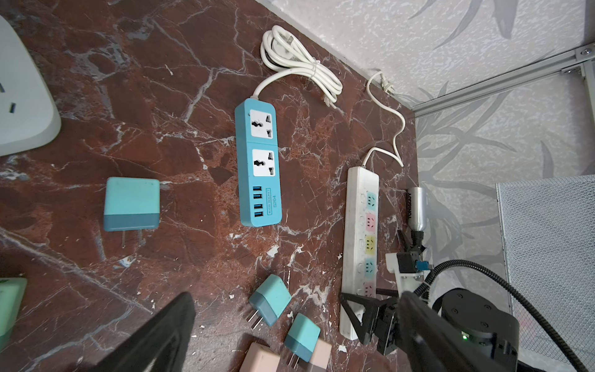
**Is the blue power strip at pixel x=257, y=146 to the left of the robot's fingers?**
yes

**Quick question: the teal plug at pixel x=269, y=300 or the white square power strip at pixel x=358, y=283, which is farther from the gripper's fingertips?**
the white square power strip

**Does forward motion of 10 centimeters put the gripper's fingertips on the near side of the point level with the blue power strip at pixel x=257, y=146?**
yes

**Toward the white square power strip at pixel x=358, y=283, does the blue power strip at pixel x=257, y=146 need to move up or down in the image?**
down

